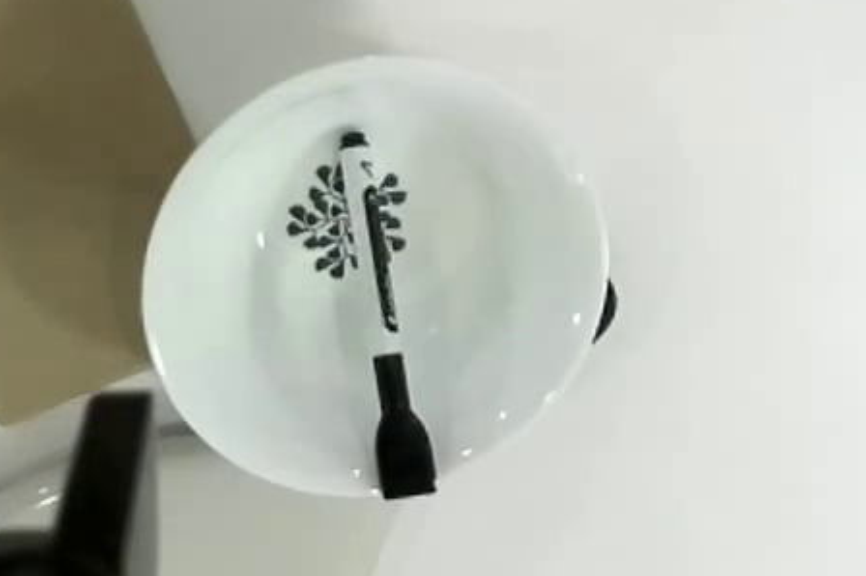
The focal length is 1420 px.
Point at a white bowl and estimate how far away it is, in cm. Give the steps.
Position in the image: (259, 327)
Endpoints: (176, 409), (559, 147)
Span in pixels = sqrt((559 - 176)**2 + (409 - 147)**2) = 464 px
Actual span ~ 14.1 cm
Distance = focal length * actual span / span in pixels = 1420 * 14.1 / 464 = 43.2 cm
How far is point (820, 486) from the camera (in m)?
0.577
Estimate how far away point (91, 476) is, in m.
0.135
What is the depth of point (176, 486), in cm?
50.9
